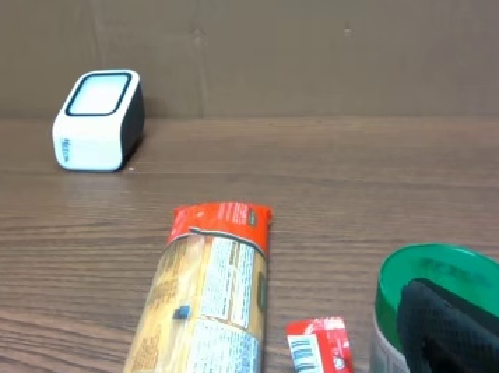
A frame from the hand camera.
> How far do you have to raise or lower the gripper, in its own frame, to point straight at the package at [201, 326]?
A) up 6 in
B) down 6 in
B) down 6 in
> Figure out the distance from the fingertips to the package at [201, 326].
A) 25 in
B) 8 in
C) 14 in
B) 8 in
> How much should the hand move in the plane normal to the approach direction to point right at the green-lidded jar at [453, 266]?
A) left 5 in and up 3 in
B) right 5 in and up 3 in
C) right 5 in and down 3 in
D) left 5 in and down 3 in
C) right 5 in and down 3 in
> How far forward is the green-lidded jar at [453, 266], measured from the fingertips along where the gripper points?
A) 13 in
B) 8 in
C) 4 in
C) 4 in
